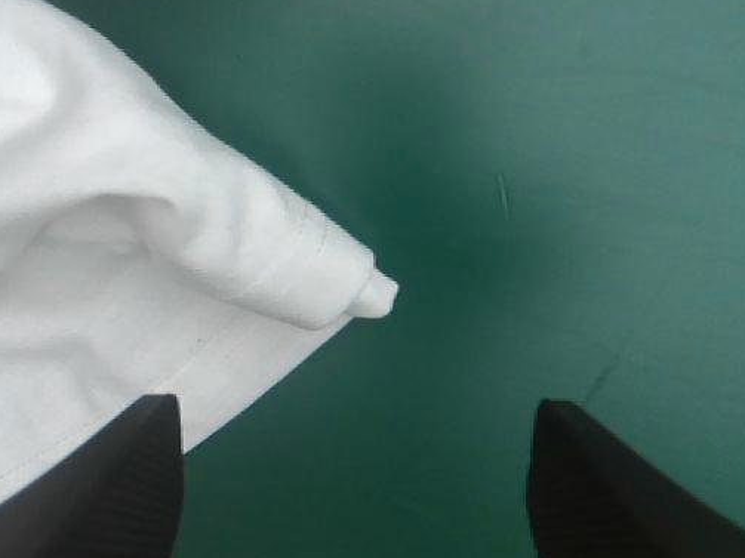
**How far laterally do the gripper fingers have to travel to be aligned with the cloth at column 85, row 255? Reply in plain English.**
About 0.066 m to the left, I think.

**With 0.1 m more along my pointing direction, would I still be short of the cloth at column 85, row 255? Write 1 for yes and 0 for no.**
0

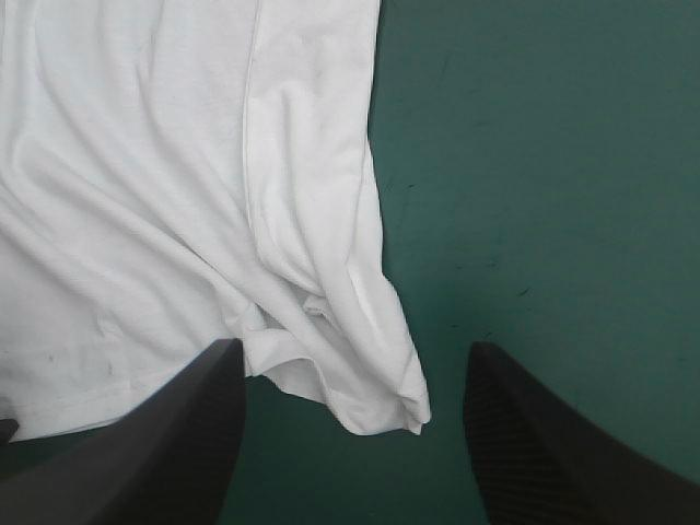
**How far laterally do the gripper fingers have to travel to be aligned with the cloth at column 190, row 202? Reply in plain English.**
About 0.104 m to the left, I think.

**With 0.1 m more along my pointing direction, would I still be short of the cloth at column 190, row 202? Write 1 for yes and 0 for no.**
1

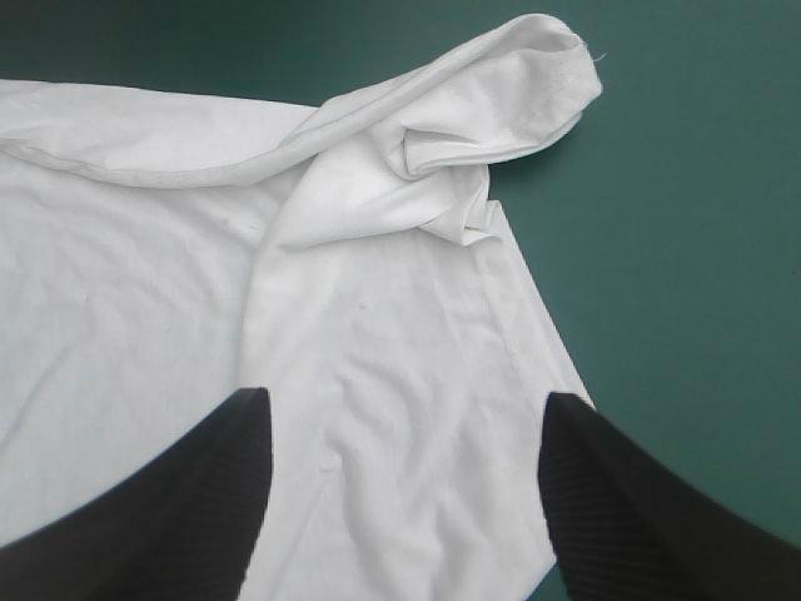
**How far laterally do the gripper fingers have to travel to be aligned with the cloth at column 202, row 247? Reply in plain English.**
About 0.116 m to the left, I think.

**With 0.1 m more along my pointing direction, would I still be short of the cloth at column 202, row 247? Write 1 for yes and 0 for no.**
1

